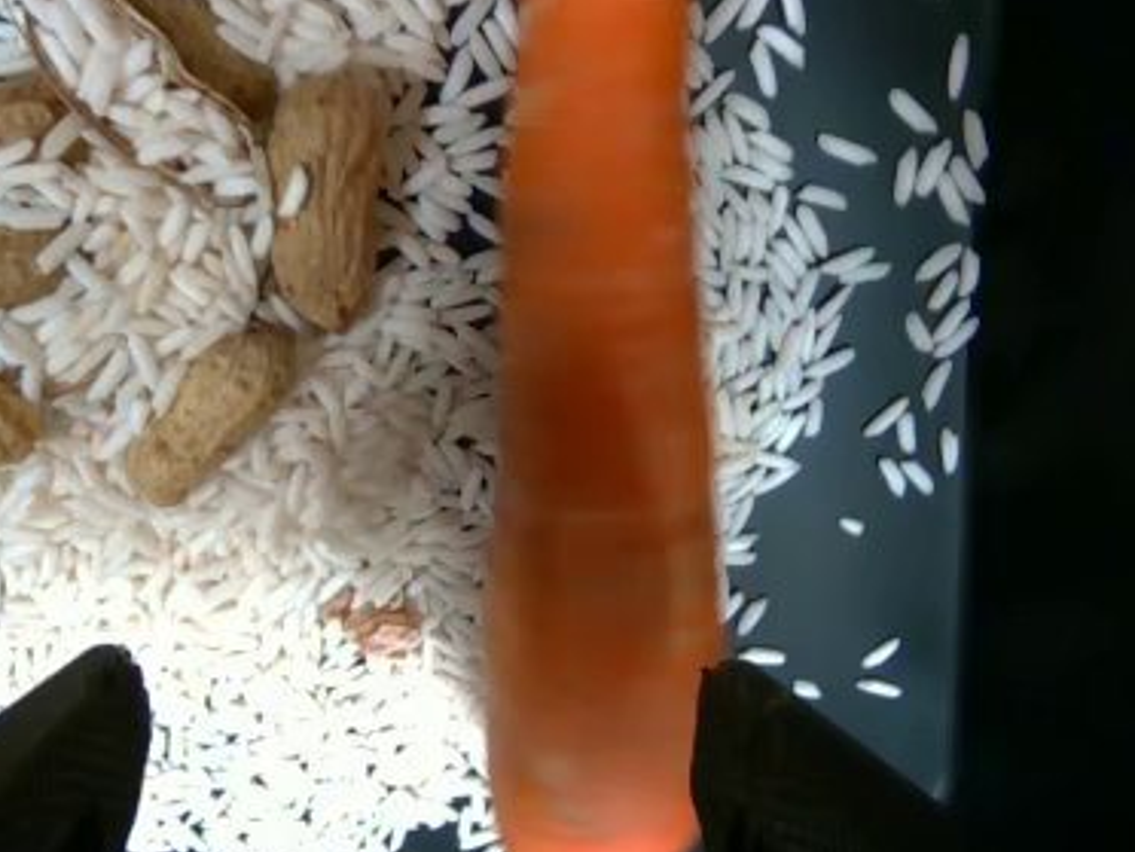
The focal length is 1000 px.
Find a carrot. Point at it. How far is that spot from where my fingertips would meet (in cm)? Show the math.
Where the fingertips would meet: pixel (414, 699), depth ≈ 9.5 cm
Carrot: pixel (599, 624), depth ≈ 11.0 cm
Ahead = object depth - fingertip depth = 11.0 - 9.5 = 1.5 cm
Right of the fingertips ≈ 2.0 cm
Down from the fingertips ≈ -0.3 cm
Distance = sqrt(ahead^2 + right^2 + down^2) = sqrt(1.5^2 + 2.0^2 + (-0.3)^2) = 2.5 cm
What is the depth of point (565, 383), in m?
0.106
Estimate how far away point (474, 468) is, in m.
0.130
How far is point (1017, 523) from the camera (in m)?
0.130
